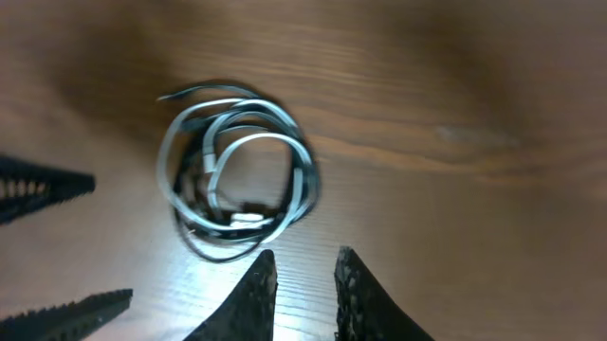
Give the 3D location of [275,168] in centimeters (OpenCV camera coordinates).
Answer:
(-2.5, -0.1, 30.4)

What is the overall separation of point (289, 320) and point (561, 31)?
39.0 centimetres

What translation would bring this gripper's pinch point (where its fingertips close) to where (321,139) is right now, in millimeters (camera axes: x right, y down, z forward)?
(21, -64, 207)

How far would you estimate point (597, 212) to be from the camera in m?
0.30

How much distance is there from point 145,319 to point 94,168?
16.4 cm

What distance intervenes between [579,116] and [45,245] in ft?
1.80

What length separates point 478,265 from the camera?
1.013ft

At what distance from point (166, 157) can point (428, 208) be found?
26.5 centimetres

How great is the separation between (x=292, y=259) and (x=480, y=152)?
0.21 m

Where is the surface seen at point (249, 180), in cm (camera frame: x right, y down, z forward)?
(-5.0, 1.1, 30.5)

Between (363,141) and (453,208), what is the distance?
0.11 meters

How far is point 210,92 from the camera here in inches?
11.79

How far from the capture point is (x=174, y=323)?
0.32 metres

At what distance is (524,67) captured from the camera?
0.970 feet

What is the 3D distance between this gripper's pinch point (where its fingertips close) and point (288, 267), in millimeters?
225

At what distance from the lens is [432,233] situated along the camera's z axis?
307 millimetres

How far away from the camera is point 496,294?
0.31 m

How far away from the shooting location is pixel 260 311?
0.237 ft

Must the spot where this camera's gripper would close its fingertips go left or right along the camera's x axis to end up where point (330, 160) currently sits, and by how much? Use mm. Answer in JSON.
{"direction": "right", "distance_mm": 30}

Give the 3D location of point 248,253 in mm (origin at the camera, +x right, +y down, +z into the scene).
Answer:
(-52, 85, 310)

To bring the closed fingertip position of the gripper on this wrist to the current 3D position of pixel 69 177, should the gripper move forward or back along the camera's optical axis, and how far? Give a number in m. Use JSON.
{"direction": "forward", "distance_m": 0.118}

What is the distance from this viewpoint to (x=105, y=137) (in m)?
0.30
